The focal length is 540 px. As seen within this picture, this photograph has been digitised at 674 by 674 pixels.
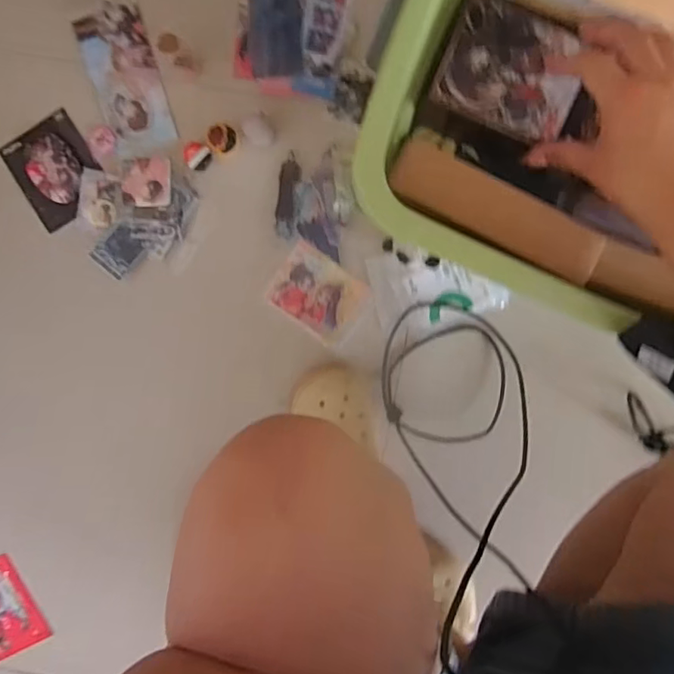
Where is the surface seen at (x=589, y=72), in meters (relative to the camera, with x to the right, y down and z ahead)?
(0.165, -0.173, 0.352)

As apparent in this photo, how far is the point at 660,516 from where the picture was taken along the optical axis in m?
0.429

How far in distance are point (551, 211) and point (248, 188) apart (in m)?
0.365

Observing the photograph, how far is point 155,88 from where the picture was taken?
619 millimetres

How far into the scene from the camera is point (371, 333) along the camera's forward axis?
658 millimetres

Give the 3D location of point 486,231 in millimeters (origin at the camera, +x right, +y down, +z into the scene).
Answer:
(109, -77, 396)

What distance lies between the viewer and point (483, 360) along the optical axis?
0.659 metres

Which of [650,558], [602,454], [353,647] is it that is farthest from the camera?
[602,454]

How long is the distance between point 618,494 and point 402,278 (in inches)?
11.89

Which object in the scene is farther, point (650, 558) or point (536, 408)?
point (536, 408)

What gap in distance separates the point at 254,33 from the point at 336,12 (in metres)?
0.097

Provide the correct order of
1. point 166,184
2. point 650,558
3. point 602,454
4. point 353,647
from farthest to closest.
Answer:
1. point 602,454
2. point 166,184
3. point 650,558
4. point 353,647

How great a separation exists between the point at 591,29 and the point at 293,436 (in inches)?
14.00

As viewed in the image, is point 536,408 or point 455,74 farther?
point 536,408

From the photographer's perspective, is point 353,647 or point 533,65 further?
point 533,65

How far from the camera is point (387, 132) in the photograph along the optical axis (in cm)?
36.6

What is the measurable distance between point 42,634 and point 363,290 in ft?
2.011

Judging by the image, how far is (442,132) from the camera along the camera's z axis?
1.547 ft

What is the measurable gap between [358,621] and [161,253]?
500 mm

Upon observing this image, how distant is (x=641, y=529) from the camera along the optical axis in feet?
1.435

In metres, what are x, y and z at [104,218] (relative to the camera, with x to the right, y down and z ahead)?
(-0.275, -0.140, 0.620)

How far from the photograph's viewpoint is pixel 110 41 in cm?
60.3

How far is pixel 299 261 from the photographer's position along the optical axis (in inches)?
25.22
